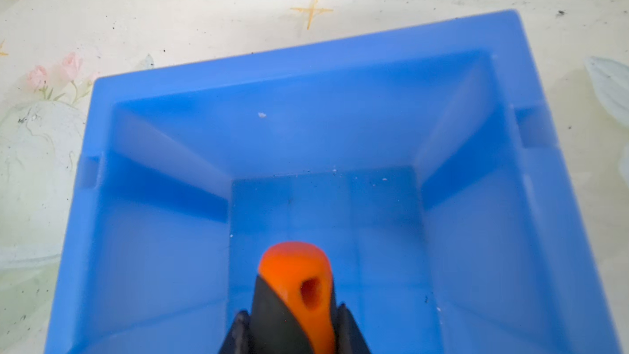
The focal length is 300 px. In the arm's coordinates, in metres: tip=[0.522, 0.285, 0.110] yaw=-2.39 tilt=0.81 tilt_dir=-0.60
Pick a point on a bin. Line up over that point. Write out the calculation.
Bin: pixel (313, 89)
Where the gripper would land: (290, 322)
Offset right in the image ≈ 0.010 m
Offset up in the image ≈ 0.071 m
Image right, in the arm's axes = (cos(yaw), sin(yaw)) = (cos(-2.39), sin(-2.39)) = (-0.731, -0.683)
Image up, in the arm's axes = (-sin(yaw), cos(yaw)) = (0.683, -0.731)
Move = offset right × image right + offset up × image up = 0.010 × (-0.731, -0.683) + 0.071 × (0.683, -0.731) = (0.041, -0.059) m
New position = tip + move = (0.522, 0.285) + (0.041, -0.059) = (0.563, 0.226) m
Distance to move = √(0.041² + (-0.059)²) = 0.072 m
Lined up to begin with (within 0.02 m)? 0.072 ≥ 0.02, so no
